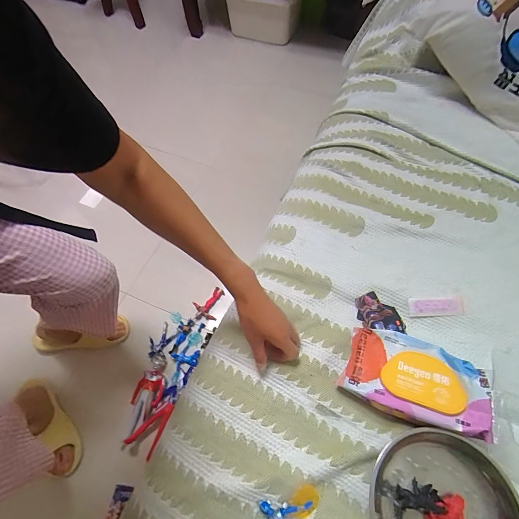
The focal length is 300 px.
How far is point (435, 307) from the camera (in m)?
0.52
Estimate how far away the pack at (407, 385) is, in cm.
45.2
